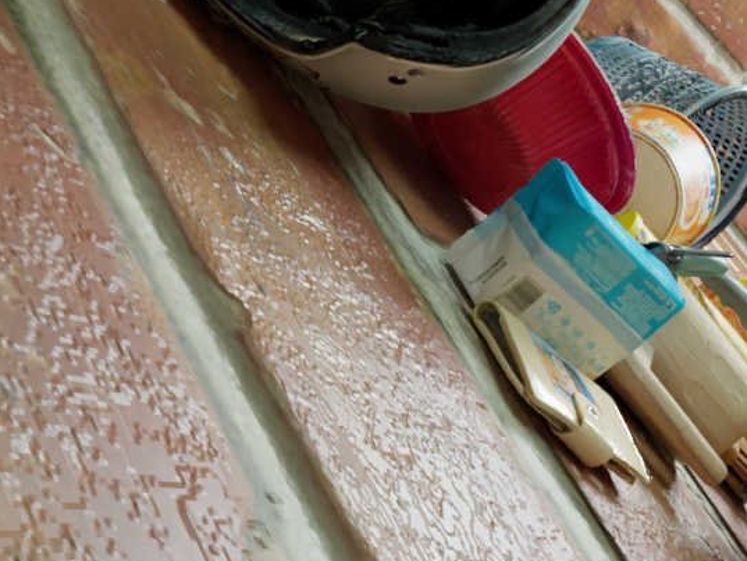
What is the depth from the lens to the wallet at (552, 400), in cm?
70.2
